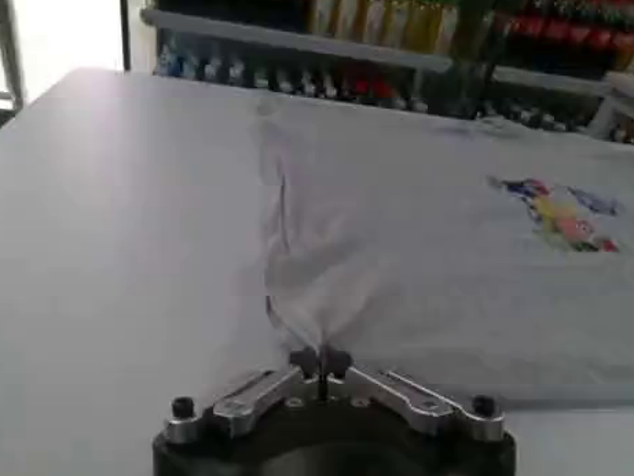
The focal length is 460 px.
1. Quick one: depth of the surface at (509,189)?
51.1 cm
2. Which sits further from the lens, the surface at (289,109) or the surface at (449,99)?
the surface at (449,99)
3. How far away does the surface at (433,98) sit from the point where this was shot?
149.4 cm
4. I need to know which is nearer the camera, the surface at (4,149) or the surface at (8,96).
the surface at (4,149)
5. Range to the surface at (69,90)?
52.0 cm
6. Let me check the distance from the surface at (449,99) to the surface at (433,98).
8.5 cm
